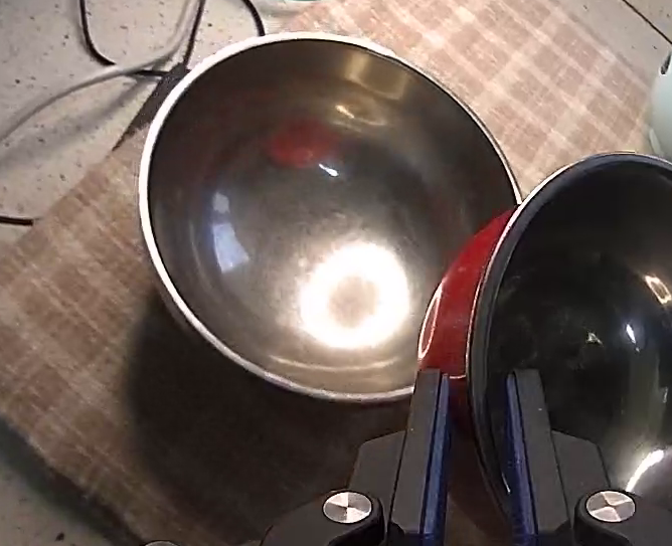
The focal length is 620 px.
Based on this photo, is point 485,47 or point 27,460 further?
point 485,47

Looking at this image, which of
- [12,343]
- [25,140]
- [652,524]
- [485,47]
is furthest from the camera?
[485,47]

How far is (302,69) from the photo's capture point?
0.797ft

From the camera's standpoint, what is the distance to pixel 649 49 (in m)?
0.49

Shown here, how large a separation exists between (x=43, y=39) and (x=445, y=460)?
33.2 cm

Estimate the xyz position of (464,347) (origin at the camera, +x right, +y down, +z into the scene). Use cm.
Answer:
(2.5, 1.5, 12.2)

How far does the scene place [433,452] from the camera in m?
0.10

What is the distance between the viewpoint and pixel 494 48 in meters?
0.37

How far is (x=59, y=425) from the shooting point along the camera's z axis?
227 mm

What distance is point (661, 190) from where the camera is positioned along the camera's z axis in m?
0.15

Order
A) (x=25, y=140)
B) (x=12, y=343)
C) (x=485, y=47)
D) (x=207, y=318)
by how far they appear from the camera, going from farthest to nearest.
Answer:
1. (x=485, y=47)
2. (x=25, y=140)
3. (x=12, y=343)
4. (x=207, y=318)

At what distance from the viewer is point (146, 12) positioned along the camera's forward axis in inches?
13.47

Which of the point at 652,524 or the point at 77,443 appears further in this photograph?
the point at 77,443

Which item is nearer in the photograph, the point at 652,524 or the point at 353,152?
the point at 652,524

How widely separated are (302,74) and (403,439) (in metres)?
0.18

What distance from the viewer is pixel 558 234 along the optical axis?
162 mm

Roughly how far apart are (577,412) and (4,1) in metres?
0.37

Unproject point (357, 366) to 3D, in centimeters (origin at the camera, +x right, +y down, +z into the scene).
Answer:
(0.8, 3.5, 23.4)

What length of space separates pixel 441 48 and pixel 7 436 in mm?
316

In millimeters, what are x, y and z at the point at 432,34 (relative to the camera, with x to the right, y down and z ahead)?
(55, -146, 357)

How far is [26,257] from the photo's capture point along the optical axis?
0.24 m

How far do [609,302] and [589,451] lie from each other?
0.300 feet

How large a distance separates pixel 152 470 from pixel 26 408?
0.186 ft
